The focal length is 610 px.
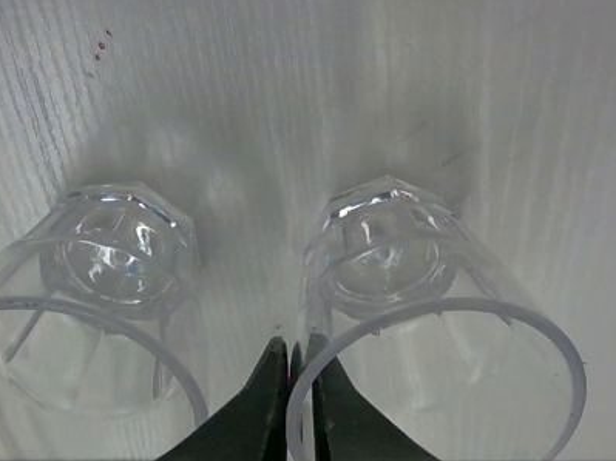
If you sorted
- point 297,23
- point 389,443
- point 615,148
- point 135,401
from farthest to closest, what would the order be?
point 135,401
point 615,148
point 297,23
point 389,443

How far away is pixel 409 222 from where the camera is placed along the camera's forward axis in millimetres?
174

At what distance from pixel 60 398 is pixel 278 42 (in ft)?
0.441

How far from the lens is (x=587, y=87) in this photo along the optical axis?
16.7 cm

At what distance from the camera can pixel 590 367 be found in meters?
0.217

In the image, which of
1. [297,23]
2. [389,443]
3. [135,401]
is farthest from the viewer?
[135,401]

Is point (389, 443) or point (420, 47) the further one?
point (420, 47)

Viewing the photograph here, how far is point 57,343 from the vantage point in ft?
0.626

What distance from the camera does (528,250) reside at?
0.191 m

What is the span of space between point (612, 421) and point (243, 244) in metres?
0.164

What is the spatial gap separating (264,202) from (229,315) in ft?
0.140

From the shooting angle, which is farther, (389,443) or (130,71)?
(130,71)

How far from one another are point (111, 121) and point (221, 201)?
0.122 ft

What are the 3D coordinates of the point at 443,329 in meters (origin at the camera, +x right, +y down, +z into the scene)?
(0.046, 0.033, 0.202)

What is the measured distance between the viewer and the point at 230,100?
0.164 metres

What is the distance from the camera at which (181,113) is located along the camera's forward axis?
16.5 cm

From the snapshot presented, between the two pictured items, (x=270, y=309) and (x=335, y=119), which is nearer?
(x=335, y=119)

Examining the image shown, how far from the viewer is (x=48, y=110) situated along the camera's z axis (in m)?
0.162

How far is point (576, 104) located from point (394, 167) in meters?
0.053

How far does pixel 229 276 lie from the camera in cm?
19.0

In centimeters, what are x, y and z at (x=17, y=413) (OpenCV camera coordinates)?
(-10.5, 6.6, 21.3)

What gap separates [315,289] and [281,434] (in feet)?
0.304

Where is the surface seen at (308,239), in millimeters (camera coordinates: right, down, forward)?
(0, 3, 185)
